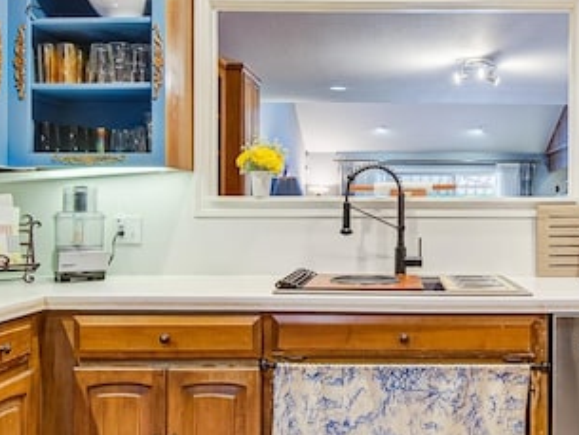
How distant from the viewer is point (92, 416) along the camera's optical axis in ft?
6.75

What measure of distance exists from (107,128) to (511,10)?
172 centimetres

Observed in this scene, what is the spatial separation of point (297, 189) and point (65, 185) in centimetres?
98

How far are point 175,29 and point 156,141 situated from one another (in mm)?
468

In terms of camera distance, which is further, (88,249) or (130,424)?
(88,249)

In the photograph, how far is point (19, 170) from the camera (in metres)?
2.54

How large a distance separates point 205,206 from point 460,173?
20.0ft

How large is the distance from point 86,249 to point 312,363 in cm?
103

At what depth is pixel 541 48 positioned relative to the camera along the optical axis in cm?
440

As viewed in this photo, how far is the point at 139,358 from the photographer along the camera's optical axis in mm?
2047

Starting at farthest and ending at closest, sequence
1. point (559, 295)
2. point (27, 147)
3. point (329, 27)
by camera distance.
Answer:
1. point (329, 27)
2. point (27, 147)
3. point (559, 295)

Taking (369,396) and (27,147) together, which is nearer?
(369,396)

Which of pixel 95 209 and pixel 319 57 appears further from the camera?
pixel 319 57

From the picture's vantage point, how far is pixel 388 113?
7.18m

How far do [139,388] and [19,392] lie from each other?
32 cm

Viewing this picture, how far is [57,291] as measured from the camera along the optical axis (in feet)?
7.15

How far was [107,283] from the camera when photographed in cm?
244

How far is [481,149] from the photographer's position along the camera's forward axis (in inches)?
308

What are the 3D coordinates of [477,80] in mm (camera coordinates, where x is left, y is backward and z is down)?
(-1611, -5193, -1172)

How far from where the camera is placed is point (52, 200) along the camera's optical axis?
9.09ft

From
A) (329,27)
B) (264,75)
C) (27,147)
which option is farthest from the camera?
(264,75)

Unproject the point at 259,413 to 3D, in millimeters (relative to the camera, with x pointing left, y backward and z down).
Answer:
(85, -1979, 604)

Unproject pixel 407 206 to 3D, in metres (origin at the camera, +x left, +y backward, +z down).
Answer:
(-0.49, -2.57, -0.05)
